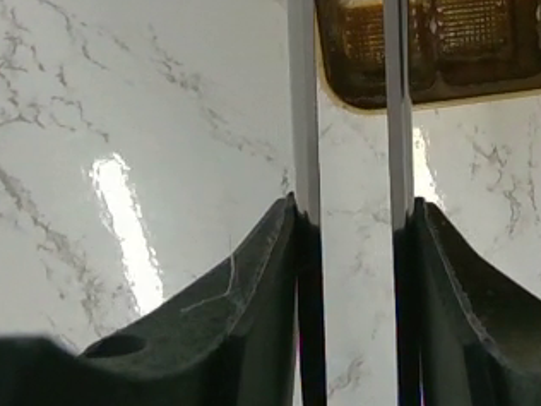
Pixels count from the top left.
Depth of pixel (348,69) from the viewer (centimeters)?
Estimated at 25.2 centimeters.
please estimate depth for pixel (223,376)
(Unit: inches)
Around 2.8 inches.
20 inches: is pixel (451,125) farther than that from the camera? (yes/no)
no
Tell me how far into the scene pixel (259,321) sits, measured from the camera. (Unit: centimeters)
The depth is 9.0 centimeters.
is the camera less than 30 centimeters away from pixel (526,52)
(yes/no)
yes
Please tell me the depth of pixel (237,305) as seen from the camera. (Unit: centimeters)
Looks like 9.3 centimeters.
